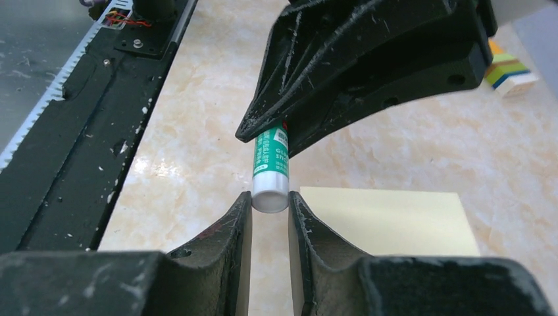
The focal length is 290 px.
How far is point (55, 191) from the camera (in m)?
0.30
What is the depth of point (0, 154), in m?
0.31
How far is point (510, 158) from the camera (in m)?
0.44
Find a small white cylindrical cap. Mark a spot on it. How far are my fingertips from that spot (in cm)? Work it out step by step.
Where the fingertips would meet: at (271, 199), depth: about 14.9 cm
Small white cylindrical cap: at (270, 182), depth: about 13.5 cm
Ahead = object depth - fingertip depth = 13.5 - 14.9 = -1.4 cm
Right of the fingertips: about 0.0 cm
Down from the fingertips: about -1.0 cm
Total distance = sqrt(ahead^2 + right^2 + down^2) = sqrt((-1.4)^2 + 0.0^2 + (-1.0)^2) = 1.7 cm
